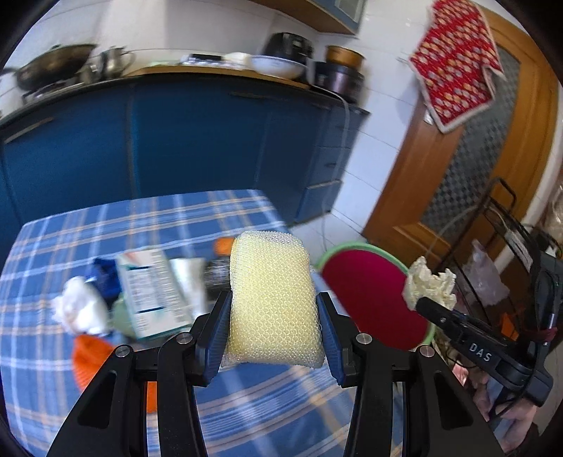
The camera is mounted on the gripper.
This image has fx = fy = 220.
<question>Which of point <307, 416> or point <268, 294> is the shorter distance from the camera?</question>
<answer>Point <268, 294> is nearer.</answer>
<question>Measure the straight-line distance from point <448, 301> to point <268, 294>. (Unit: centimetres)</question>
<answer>I'd say 19.3 cm.</answer>
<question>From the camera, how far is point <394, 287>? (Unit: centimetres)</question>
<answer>It's 41.3 cm away.</answer>
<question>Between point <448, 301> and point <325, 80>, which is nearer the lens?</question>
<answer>Point <448, 301> is nearer the lens.</answer>
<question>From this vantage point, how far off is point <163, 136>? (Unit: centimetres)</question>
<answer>That's 48.3 cm.</answer>
